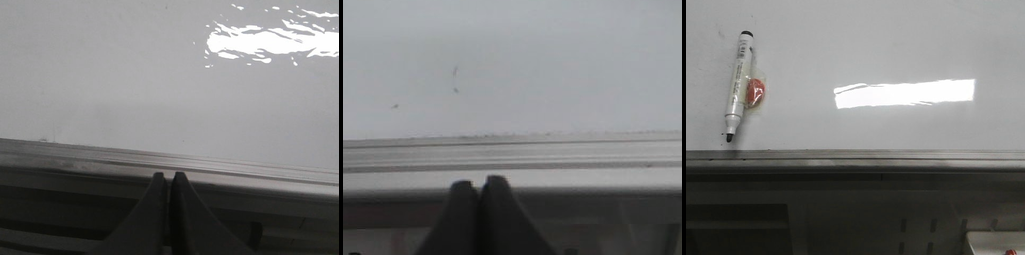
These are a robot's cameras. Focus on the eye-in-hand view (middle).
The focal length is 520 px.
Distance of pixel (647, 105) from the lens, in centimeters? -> ~18.2 centimeters
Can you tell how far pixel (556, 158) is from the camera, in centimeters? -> ~18.0 centimeters
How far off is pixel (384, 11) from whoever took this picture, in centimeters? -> ~18.8 centimeters
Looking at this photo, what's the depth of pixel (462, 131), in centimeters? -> ~18.2 centimeters
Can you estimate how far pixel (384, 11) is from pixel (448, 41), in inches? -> ~1.1 inches
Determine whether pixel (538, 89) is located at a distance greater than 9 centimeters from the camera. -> yep
